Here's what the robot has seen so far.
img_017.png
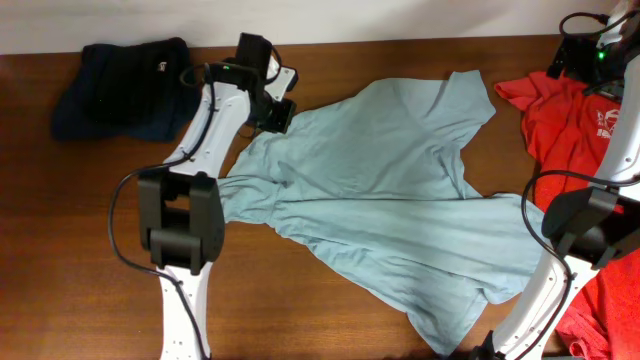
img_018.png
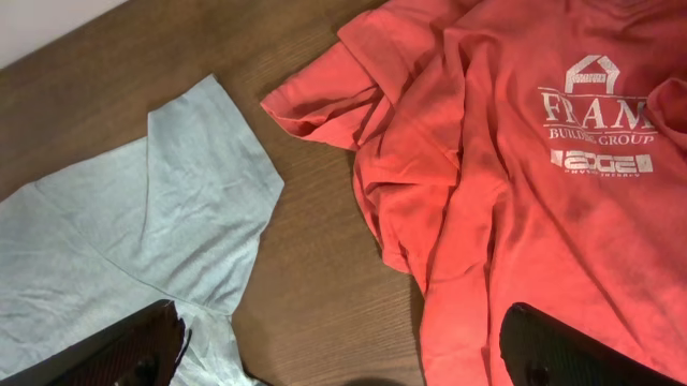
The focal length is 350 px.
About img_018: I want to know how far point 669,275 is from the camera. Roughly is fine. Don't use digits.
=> twenty-six centimetres
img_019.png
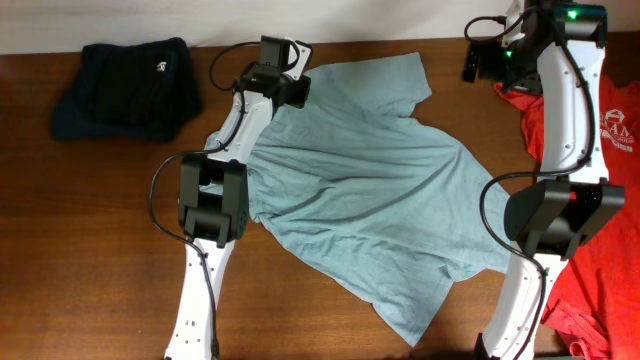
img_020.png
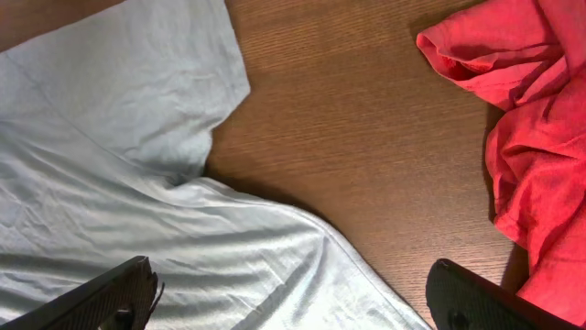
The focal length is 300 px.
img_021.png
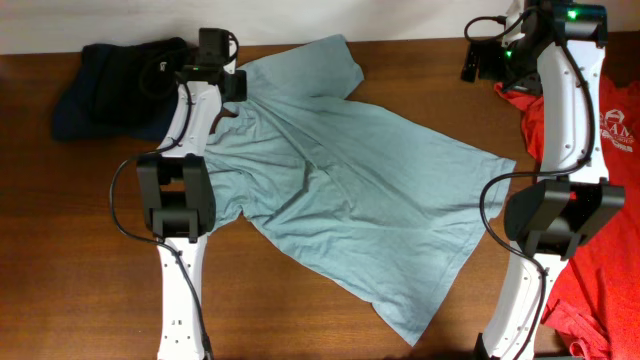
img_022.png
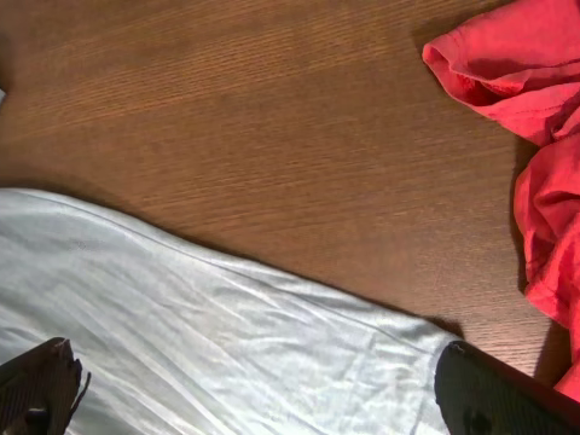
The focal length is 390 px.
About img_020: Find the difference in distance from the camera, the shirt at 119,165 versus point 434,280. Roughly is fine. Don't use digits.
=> twenty-two centimetres
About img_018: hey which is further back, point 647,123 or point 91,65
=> point 91,65
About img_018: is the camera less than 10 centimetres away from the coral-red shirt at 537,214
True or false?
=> false
